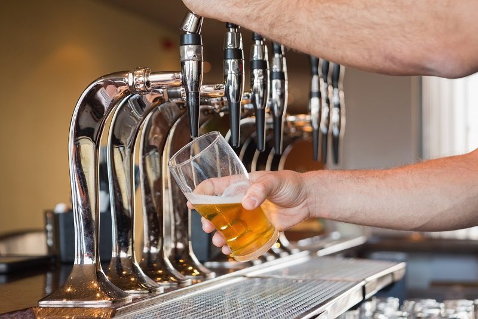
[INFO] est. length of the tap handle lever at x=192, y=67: 5.7 inches
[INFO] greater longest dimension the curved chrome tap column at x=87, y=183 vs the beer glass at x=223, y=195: the curved chrome tap column
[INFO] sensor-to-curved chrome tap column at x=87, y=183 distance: 47.7 inches
